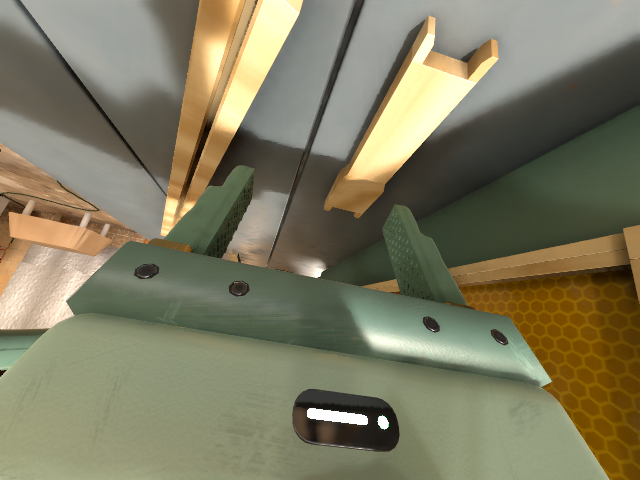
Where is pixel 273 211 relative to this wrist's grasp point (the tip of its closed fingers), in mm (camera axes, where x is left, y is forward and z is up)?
(55, 132, 9)

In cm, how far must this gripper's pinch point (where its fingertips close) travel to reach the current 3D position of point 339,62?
6.9

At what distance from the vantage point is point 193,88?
112 mm

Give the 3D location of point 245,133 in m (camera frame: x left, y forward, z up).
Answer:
(0.049, 0.164, 0.071)

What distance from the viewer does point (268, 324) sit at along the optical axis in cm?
5.4

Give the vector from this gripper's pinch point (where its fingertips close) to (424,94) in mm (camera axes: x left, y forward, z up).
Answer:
(-43, -44, 39)

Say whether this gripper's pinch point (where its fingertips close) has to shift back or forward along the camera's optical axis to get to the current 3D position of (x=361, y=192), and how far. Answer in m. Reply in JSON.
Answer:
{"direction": "forward", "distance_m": 0.041}

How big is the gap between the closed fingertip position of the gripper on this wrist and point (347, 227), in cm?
14.4

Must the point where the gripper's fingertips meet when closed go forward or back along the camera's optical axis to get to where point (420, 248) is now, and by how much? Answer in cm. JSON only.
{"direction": "back", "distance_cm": 3.3}

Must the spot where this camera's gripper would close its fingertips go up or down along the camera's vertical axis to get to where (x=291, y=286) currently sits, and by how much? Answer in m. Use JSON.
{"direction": "down", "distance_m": 0.036}

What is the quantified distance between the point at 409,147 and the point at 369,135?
0.024 meters

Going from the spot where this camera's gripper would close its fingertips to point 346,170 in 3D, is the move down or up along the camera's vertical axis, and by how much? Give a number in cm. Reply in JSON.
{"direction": "up", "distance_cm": 2.6}

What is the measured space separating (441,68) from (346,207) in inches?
5.21

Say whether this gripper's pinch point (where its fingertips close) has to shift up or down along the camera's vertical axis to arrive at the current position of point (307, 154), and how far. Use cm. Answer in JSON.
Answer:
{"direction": "up", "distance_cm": 3.7}

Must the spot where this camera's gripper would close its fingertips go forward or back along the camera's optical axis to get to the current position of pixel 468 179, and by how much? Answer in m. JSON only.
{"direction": "forward", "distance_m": 0.019}

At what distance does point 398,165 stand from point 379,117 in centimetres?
4.0

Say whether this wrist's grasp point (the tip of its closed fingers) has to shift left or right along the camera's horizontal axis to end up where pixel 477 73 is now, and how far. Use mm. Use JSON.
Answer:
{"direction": "right", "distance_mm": 58}

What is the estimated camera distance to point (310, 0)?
90 millimetres

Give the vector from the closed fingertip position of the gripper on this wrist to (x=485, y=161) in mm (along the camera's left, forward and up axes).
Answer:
(-99, 0, 24)

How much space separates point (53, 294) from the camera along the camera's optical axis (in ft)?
13.448
